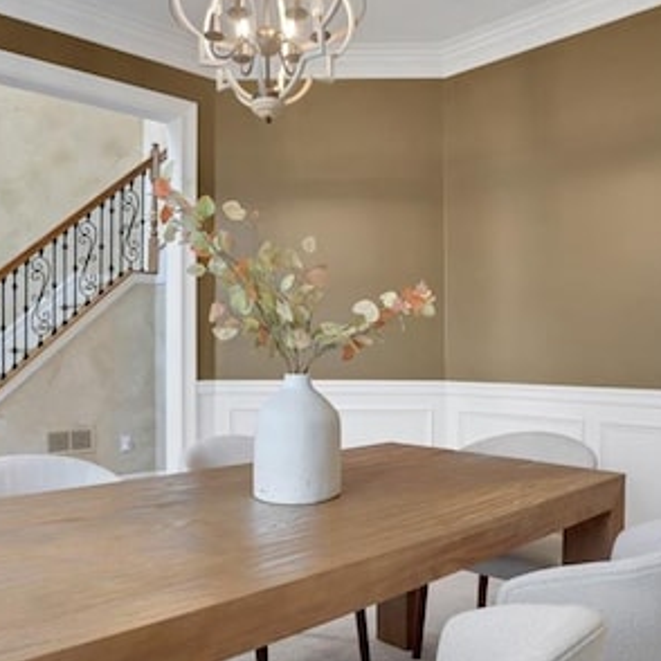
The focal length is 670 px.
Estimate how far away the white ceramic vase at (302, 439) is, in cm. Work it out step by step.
Opposite edges: (296, 373), (296, 505)
True size ≈ 32.9 cm
Size in the image = 505 - 373 = 132 px
Depth = focal length × true size / size in the image = 670 × 32.9 / 132 = 167.0 cm
